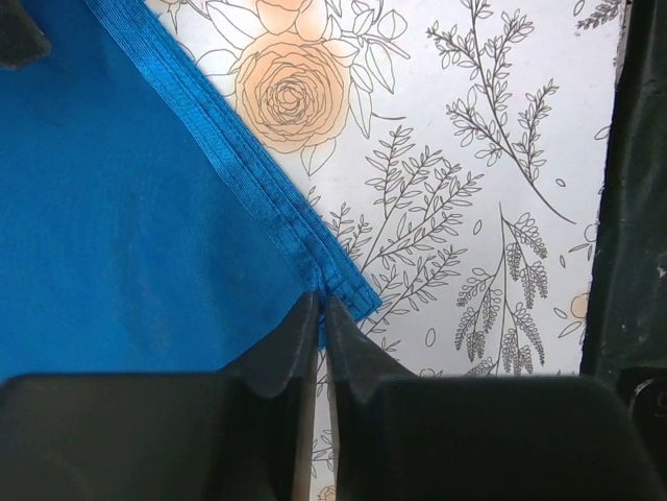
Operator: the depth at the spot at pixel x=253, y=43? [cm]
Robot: Roughly 14 cm.
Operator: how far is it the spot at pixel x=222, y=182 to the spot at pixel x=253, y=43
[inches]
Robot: The distance is about 2 in.
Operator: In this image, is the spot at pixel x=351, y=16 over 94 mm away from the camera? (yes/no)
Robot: yes
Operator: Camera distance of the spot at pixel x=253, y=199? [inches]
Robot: 6 in, roughly.
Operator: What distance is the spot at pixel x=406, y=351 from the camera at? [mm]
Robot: Close to 166 mm.
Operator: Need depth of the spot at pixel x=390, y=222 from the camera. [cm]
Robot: The camera is 15 cm from the spot at pixel x=390, y=222.
